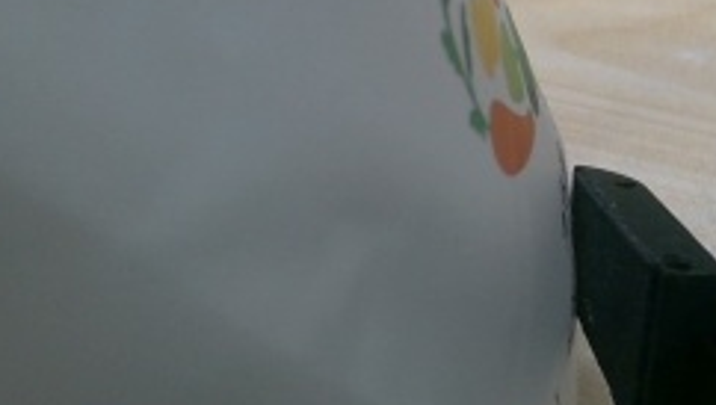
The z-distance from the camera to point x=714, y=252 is 4.9 inches.
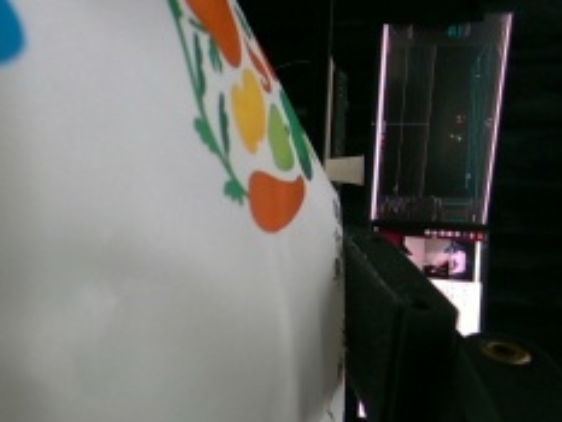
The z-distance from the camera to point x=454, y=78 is 68.4 inches.
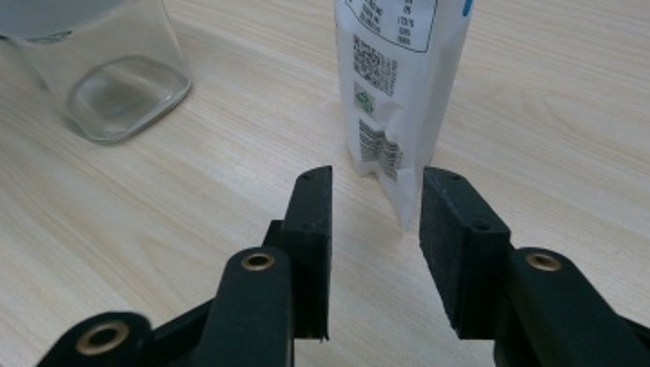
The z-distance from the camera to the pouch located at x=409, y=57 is 4.6 inches.
